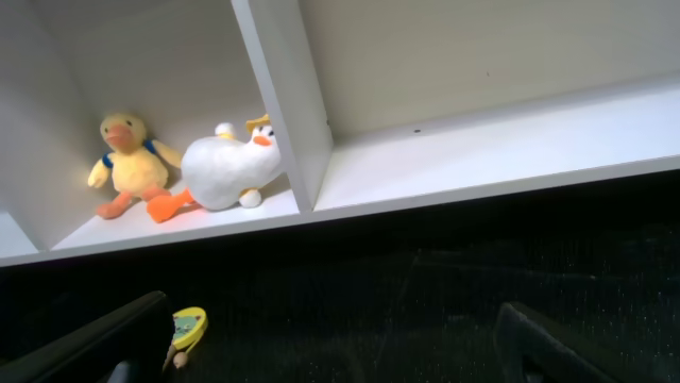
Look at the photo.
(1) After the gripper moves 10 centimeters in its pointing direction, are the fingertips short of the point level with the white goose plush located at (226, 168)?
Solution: Yep.
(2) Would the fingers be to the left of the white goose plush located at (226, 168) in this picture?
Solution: Nope.
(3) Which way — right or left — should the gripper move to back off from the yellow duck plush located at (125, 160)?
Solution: Right.
